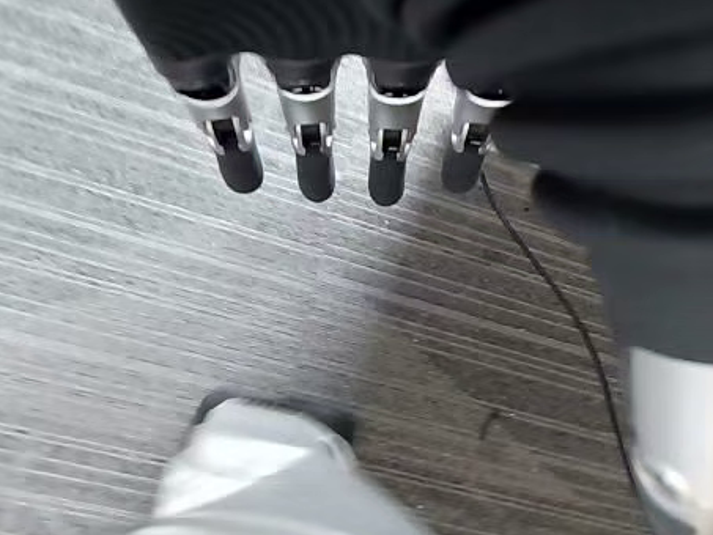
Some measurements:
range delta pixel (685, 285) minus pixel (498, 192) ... -0.624 m
